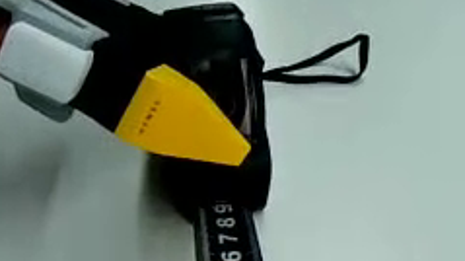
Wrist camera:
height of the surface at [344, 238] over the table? It's 0 in up.
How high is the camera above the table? The camera is at 5 in.
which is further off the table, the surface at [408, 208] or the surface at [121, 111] The surface at [121, 111] is higher.
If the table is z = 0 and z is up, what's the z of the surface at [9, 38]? It's 4 in up.
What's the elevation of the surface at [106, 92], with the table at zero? Its height is 3 in.
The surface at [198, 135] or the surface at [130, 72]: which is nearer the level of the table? It's the surface at [198, 135].
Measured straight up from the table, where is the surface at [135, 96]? It's 3 in up.
